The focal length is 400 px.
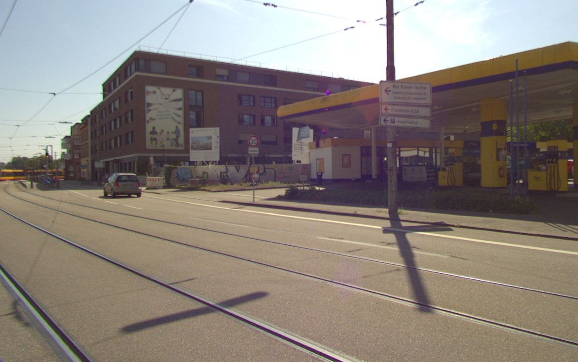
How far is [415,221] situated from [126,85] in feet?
184

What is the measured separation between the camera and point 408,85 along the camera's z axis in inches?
530

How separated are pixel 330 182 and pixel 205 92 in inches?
1309

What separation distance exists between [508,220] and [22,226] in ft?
46.7

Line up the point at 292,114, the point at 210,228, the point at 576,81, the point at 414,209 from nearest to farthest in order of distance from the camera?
the point at 210,228
the point at 414,209
the point at 576,81
the point at 292,114

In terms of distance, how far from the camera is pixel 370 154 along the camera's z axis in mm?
32758

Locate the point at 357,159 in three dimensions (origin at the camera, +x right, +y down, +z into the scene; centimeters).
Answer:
(564, -173, 3236)

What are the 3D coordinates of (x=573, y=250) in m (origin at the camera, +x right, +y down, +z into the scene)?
(5.27, 1.25, 7.08)

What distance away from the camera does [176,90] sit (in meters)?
56.6

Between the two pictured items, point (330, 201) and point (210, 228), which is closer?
point (210, 228)

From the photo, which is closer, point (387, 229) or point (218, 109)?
point (387, 229)

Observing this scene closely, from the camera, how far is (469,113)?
25.3 metres

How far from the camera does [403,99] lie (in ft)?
44.0

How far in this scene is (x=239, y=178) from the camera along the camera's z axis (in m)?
37.9

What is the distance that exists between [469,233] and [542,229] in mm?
1872

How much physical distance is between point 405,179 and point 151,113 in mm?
37001

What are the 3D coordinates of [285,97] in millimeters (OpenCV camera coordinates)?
(-465, -13292, 64789)

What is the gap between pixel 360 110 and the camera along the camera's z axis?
23345 mm

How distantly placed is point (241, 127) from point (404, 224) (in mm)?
51651

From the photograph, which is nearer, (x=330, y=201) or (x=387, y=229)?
(x=387, y=229)

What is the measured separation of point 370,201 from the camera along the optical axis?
1700 centimetres

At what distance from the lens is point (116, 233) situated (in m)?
10.5

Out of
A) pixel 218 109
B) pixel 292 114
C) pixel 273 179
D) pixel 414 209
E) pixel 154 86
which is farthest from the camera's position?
pixel 218 109
